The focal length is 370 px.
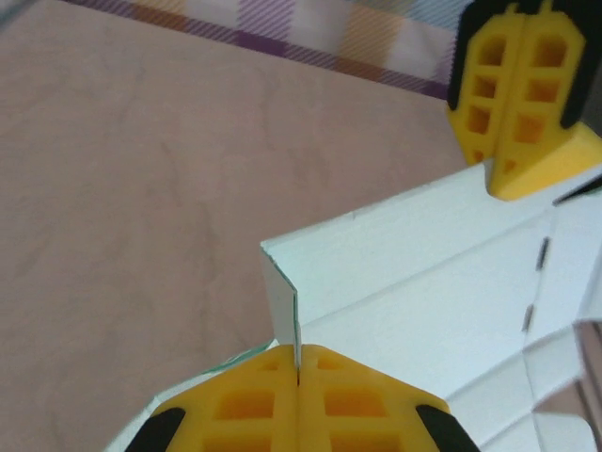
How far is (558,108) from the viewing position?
0.117 m

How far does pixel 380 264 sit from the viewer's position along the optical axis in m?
0.131

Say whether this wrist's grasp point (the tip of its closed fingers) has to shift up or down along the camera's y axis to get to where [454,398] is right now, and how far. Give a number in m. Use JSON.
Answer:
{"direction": "down", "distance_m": 0.060}

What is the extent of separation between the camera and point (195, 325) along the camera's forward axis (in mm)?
313

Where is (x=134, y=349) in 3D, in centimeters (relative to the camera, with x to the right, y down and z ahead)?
(-12.8, 9.7, 29.2)

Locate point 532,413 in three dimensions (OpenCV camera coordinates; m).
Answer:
(0.145, 0.114, 0.223)

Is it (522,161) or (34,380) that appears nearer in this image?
(522,161)

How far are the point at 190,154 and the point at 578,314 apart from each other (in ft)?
1.253

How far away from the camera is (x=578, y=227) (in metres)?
0.190

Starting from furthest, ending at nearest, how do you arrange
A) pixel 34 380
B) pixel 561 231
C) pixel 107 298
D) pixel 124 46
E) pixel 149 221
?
pixel 124 46 → pixel 149 221 → pixel 107 298 → pixel 34 380 → pixel 561 231

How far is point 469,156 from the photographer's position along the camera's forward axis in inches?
5.78

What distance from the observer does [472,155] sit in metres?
0.146

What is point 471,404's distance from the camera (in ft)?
0.679

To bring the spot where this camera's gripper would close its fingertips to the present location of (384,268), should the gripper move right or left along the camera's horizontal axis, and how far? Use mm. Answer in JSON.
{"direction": "right", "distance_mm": 31}

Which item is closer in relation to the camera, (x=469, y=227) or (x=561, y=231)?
(x=469, y=227)

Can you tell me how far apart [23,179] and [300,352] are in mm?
390

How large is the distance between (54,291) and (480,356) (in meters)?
0.319

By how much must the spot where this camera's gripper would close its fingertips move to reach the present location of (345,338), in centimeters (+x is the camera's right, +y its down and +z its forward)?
(1.8, 0.7, 4.8)

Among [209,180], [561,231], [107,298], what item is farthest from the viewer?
[209,180]

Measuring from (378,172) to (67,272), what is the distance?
35.8 cm

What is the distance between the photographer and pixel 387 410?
0.064 meters

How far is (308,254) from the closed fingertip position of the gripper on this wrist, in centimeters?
3.6

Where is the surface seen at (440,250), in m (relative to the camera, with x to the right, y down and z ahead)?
(0.056, 0.009, 0.143)

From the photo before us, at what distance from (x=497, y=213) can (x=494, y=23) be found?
0.071 metres

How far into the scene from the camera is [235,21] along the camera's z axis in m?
0.617

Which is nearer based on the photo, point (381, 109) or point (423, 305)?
point (423, 305)

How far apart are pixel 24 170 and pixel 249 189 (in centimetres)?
22.4
